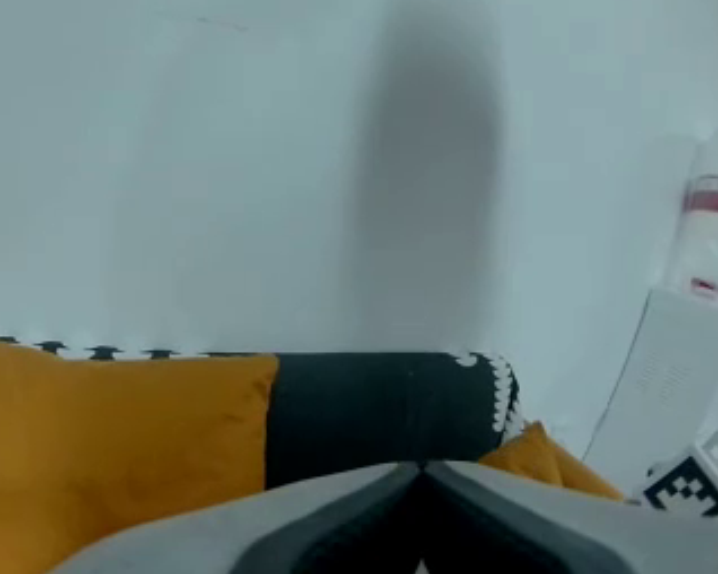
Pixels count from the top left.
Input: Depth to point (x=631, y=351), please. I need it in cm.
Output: Around 75.7 cm.
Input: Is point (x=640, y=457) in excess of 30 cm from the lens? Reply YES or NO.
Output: YES
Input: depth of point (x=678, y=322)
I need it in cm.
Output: It's 63.8 cm away.
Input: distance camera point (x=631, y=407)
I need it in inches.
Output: I'd say 28.8 in.
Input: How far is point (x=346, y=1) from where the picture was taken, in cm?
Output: Somewhere near 34.4 cm.
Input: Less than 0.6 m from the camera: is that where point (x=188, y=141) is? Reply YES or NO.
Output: YES
